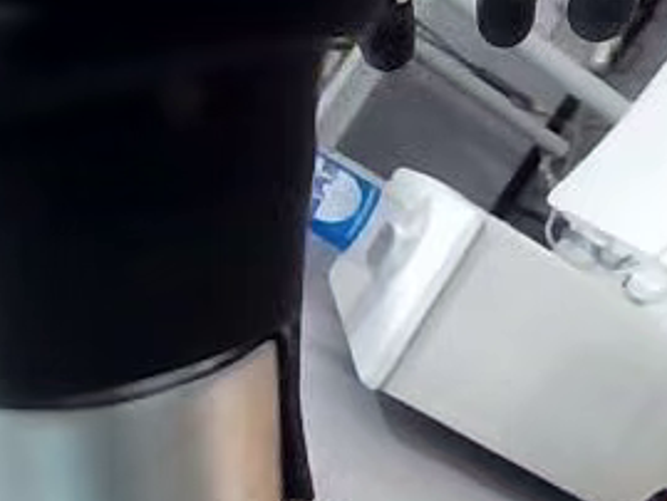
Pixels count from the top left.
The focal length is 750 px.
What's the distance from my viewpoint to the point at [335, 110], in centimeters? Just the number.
129.5

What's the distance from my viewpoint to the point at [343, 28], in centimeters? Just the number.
5.9

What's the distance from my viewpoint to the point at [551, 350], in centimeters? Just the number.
60.8

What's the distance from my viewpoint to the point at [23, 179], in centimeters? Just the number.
5.1

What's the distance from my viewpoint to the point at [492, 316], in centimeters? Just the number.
60.0

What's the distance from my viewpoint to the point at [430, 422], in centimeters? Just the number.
68.7

